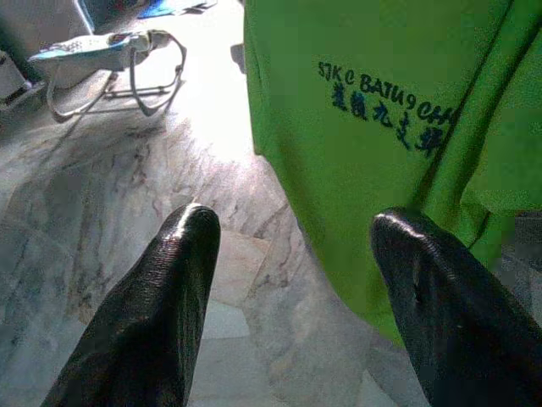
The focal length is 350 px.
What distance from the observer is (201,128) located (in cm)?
133.6

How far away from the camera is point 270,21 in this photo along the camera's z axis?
321 mm

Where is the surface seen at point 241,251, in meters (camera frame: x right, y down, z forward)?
(-0.088, 0.132, 0.927)

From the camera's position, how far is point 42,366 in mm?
813

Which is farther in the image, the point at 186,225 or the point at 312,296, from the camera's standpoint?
the point at 312,296

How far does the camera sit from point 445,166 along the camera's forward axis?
0.262 meters

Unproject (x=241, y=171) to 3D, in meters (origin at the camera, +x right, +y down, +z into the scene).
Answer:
(-0.107, -0.101, 1.134)

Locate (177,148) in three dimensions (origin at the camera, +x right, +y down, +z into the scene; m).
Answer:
(-0.359, -0.199, 1.273)

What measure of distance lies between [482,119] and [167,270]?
22.6cm

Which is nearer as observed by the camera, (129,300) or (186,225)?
(129,300)

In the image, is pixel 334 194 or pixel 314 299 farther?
pixel 314 299

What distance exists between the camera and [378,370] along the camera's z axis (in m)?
0.692

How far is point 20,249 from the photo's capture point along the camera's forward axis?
1057mm

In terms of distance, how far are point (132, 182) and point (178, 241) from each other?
1.207 meters

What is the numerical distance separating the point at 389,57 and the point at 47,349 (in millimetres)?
984

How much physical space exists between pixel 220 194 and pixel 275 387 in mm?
579

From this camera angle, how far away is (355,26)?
0.850ft

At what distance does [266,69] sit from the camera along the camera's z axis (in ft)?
1.187

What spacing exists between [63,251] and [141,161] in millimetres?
404

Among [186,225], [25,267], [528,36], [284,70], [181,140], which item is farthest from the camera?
[181,140]

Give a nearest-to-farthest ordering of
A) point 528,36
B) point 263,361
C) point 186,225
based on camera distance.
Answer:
point 186,225 → point 528,36 → point 263,361

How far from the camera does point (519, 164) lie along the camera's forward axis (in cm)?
20.6

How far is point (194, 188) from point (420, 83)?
0.950 meters
